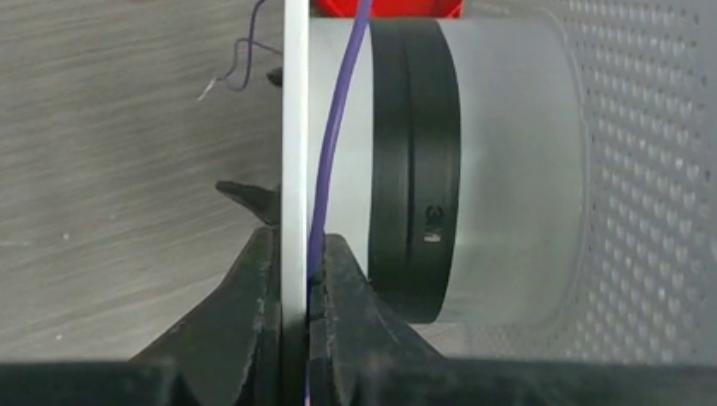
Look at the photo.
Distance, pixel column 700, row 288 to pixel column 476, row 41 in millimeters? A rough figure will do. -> 84 millimeters
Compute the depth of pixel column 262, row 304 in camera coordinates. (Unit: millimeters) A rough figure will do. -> 98 millimeters
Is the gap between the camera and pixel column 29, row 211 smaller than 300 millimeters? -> No
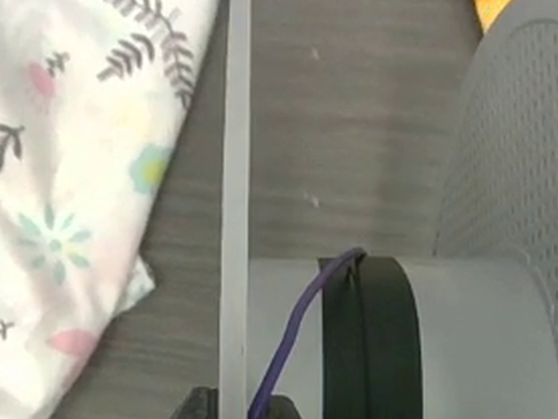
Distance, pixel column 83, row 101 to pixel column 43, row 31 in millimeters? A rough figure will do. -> 38 millimeters
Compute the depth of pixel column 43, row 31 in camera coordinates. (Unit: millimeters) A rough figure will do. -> 424 millimeters
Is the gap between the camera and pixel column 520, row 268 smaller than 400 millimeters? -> Yes
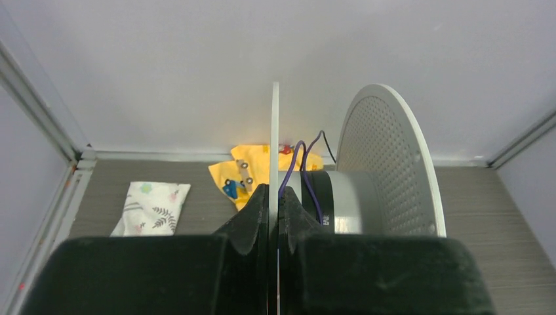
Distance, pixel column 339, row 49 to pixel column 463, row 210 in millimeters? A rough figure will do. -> 545 millimeters
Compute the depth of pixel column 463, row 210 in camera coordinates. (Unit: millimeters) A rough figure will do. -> 737 millimeters
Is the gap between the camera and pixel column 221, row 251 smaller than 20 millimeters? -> No
